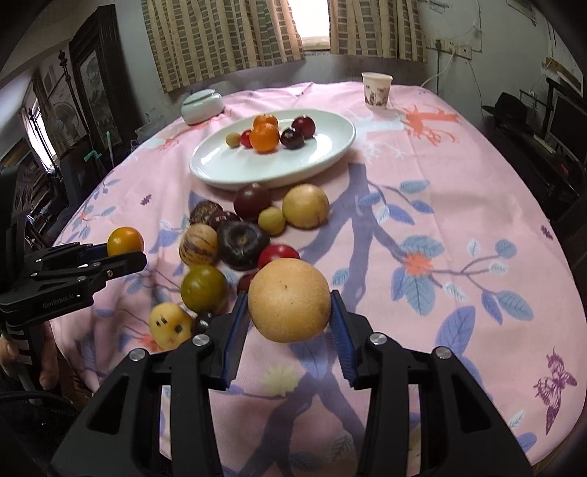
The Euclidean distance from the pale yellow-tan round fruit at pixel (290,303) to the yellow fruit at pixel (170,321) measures 3.9 inches.
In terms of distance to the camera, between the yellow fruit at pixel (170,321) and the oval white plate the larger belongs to the oval white plate.
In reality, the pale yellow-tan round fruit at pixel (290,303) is 1.5 inches wide.
